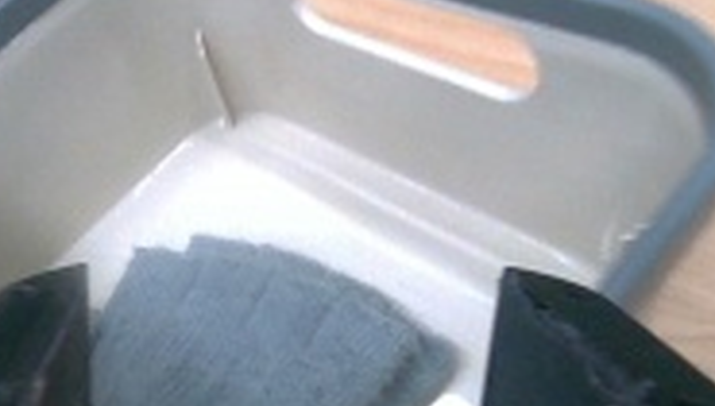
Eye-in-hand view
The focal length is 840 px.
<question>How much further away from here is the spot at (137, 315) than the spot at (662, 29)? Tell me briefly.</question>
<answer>The gap is 56mm.</answer>
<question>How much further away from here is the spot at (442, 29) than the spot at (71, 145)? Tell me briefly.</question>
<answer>The gap is 58mm.</answer>
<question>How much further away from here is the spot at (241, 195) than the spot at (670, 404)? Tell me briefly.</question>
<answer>The gap is 220mm.</answer>
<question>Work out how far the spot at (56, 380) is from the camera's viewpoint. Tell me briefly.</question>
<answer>About 81mm from the camera.</answer>
